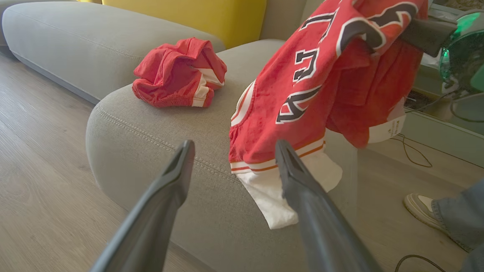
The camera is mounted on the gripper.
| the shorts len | 0.191m. |
